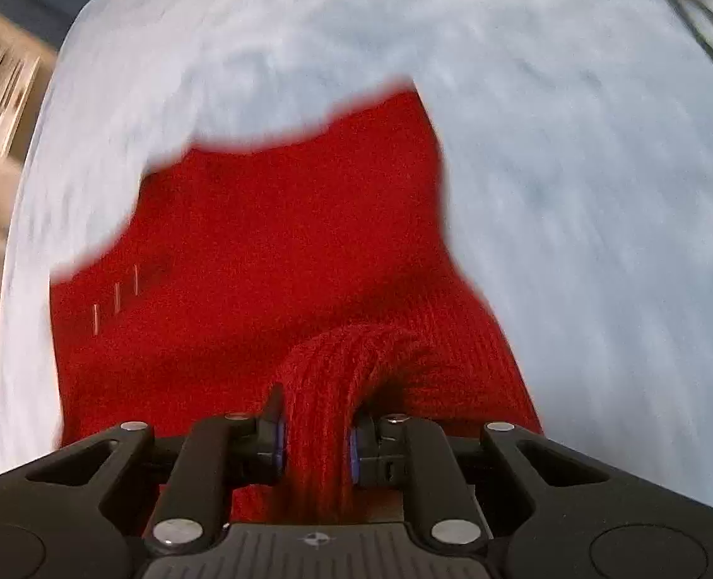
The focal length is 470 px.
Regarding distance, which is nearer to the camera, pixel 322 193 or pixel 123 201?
pixel 322 193

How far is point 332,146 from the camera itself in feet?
1.313

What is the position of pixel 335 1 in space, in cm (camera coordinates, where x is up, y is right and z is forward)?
(34.9, -2.0, 49.7)

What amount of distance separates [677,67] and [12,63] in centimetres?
153.9

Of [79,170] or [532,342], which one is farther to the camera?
[79,170]

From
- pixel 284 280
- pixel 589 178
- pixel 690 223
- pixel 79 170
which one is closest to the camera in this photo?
pixel 690 223

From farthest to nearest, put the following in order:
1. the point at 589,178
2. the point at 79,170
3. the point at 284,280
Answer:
the point at 79,170 → the point at 284,280 → the point at 589,178

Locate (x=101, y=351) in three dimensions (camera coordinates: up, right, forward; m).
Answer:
(-0.063, -0.251, 0.417)

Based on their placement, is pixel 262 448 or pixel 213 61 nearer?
pixel 262 448

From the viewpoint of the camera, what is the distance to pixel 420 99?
1.274 ft

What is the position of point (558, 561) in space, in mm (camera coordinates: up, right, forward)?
(-35, 27, 50)

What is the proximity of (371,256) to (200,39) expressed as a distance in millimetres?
514

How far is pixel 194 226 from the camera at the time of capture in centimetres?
42.4

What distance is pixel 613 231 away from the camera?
0.283 metres

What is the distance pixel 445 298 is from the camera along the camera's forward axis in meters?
0.303

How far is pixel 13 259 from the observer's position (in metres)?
0.659

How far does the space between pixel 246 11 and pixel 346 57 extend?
24.9cm

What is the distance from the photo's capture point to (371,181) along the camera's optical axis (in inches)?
14.53

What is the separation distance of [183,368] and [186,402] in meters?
0.030

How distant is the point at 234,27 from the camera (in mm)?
575

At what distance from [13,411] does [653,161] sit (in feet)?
2.515

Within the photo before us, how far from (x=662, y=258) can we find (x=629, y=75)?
0.159 metres

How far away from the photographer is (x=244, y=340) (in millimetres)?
356
